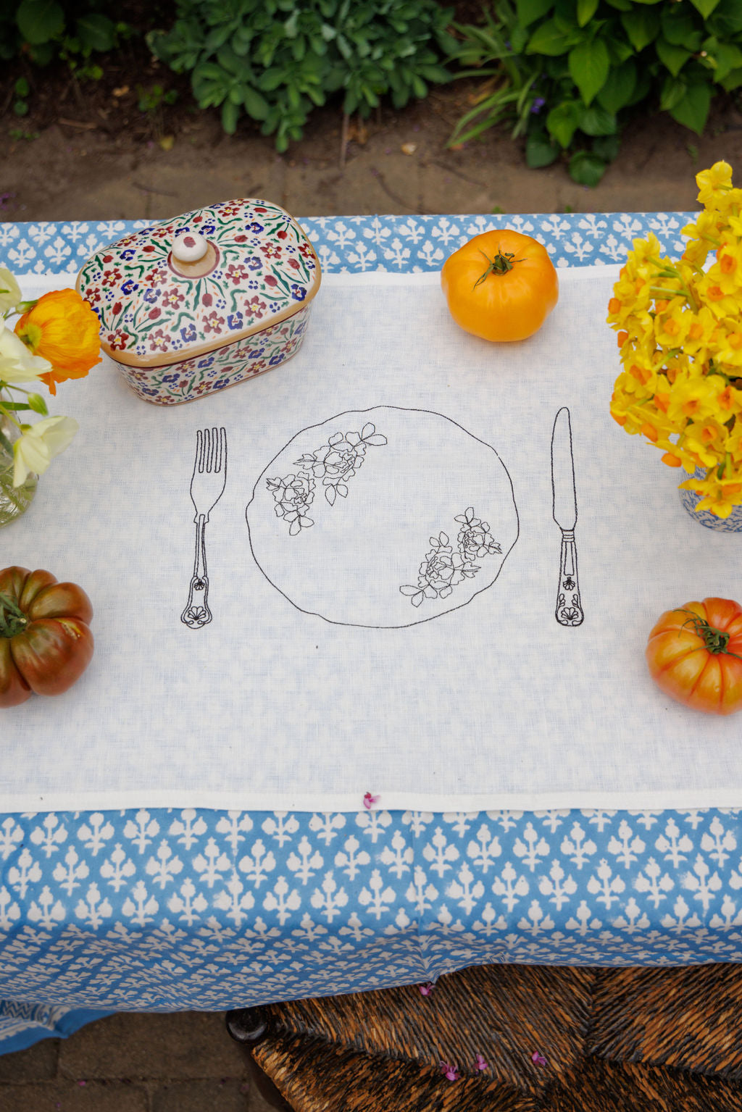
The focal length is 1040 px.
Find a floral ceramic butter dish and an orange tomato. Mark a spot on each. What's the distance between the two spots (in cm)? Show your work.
Floral ceramic butter dish: pixel (203, 298), depth ≈ 74.3 cm
Orange tomato: pixel (501, 285), depth ≈ 79.0 cm
Offset across the image ≈ 22.0 cm
Depth offset = 79.0 - 74.3 = 4.7 cm
Total distance = √(offset across the image² + depth offset²) = √(22.0² + 4.7²) = 22.5 cm
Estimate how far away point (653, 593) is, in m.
0.757
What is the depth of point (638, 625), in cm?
74.7
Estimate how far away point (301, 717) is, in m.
0.724
